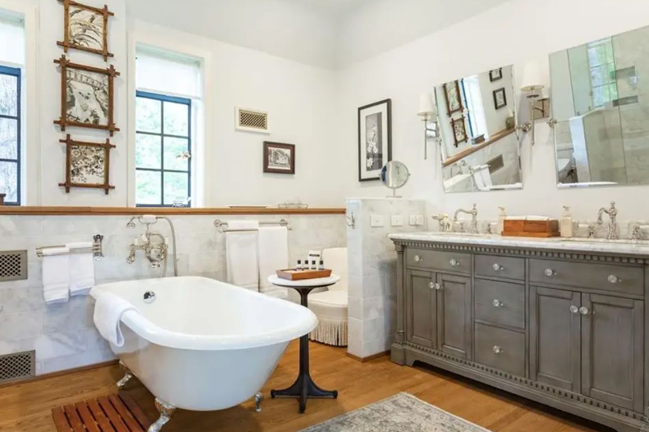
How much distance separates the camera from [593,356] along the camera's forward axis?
2112mm

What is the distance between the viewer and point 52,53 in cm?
303

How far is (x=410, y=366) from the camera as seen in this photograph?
3.04 metres

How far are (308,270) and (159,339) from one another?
42.5 inches

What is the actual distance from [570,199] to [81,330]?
357cm

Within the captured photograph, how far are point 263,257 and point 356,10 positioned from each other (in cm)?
274

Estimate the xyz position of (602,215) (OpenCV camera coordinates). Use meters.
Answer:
(1.73, 0.00, 2.59)

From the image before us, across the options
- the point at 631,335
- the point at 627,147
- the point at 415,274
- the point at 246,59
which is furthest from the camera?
the point at 246,59

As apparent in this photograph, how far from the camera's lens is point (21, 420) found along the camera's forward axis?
222 cm

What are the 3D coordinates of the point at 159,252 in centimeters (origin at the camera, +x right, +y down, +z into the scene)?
(-132, 29, 325)

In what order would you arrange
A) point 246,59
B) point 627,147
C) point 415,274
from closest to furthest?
point 627,147
point 415,274
point 246,59

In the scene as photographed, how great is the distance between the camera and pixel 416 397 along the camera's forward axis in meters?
2.51

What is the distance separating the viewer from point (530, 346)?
7.74 feet

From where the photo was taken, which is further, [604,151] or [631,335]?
[604,151]

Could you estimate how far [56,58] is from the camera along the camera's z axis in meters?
3.04

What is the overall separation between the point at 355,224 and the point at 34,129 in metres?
2.51

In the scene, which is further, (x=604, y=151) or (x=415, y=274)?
(x=415, y=274)

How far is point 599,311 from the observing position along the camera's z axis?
210 cm

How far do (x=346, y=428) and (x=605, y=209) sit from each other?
1.99 metres

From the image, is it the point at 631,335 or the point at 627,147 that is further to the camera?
the point at 627,147

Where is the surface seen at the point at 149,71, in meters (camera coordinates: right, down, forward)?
(-1.55, -1.28, 3.60)

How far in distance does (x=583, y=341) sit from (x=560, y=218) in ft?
3.13

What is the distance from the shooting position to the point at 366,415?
7.48ft
